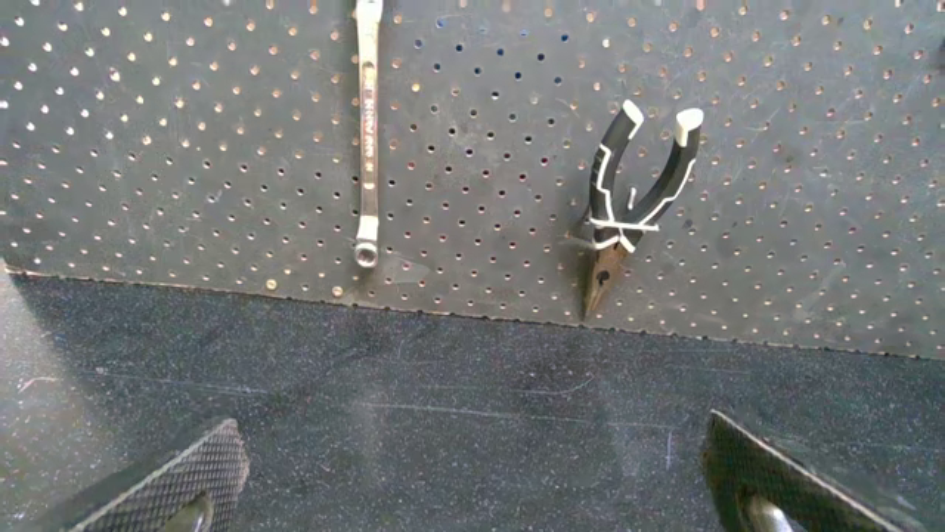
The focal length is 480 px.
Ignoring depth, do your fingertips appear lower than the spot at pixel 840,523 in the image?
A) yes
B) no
B
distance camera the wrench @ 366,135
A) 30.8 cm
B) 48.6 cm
A
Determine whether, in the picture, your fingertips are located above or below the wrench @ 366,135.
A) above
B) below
B
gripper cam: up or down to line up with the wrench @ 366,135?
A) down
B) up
B
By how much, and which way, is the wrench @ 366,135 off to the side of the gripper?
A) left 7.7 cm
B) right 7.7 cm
A
